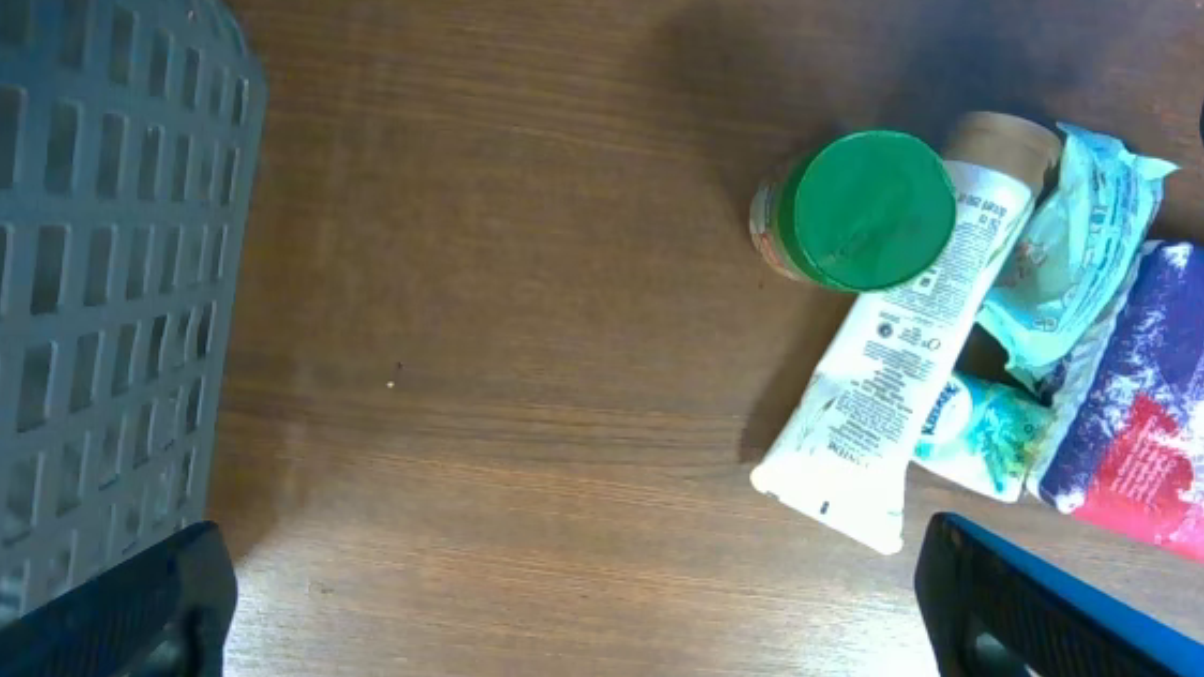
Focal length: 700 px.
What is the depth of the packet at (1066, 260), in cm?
32.0
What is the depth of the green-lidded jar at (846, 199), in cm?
28.3
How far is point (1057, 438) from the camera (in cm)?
33.1
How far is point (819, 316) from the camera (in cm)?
36.6
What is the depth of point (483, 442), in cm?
37.7
